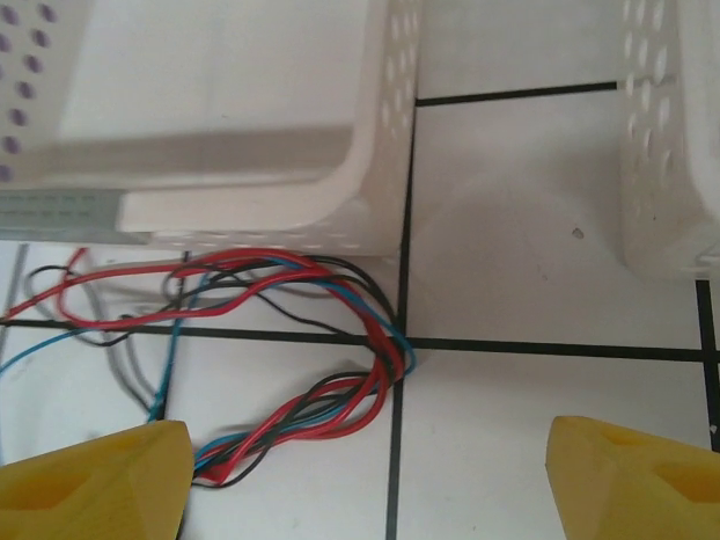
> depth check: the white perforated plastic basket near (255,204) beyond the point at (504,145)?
no
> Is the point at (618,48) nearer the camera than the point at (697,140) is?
no
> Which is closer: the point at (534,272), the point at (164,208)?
point at (164,208)
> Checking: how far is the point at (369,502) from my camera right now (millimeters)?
160
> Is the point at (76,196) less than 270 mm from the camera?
yes
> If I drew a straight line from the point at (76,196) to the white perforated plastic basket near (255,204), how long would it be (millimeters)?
54
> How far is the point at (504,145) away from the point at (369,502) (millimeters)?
142
